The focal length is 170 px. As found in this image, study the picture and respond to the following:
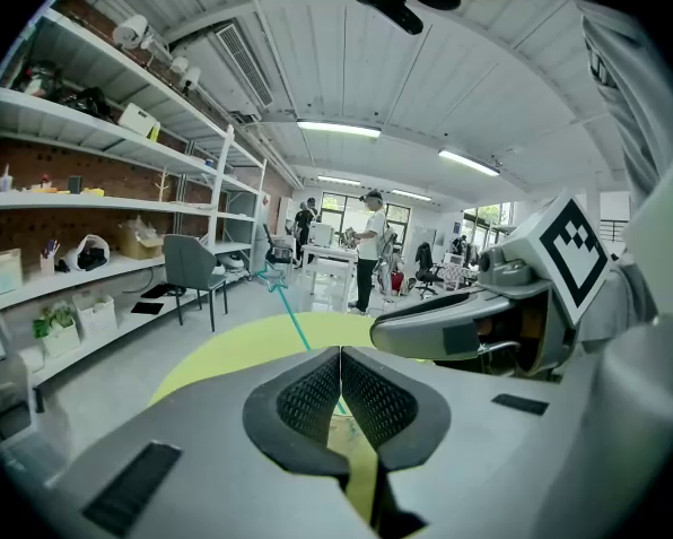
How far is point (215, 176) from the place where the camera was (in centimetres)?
188.0

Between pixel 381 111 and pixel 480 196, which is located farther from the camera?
pixel 480 196

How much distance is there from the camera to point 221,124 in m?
2.318

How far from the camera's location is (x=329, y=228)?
2.487m

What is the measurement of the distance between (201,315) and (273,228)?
5355 mm

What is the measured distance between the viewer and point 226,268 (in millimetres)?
3037

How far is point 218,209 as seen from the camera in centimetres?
306.1

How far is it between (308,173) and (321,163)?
3.094 feet

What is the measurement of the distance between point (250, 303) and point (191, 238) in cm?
161.5

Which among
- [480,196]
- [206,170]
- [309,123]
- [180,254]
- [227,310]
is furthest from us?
[480,196]

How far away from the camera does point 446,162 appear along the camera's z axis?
365.1cm

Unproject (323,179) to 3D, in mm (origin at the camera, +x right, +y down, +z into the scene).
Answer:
(-496, -3424, 5983)

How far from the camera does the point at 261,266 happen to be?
13.905 feet

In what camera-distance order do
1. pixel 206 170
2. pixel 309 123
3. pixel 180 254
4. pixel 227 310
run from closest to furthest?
pixel 180 254 → pixel 206 170 → pixel 227 310 → pixel 309 123

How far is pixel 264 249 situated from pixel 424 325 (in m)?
4.568

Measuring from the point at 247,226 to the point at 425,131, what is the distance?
171.26 inches

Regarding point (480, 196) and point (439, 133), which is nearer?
point (439, 133)

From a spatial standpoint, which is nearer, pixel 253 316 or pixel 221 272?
pixel 253 316

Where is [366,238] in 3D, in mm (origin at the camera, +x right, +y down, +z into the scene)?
(472, -482, 2641)

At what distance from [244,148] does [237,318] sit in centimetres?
396.0

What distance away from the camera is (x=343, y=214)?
6.535 m

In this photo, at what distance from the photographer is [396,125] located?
2835mm

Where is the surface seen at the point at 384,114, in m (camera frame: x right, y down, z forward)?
(0.939, -3.032, 2.568)
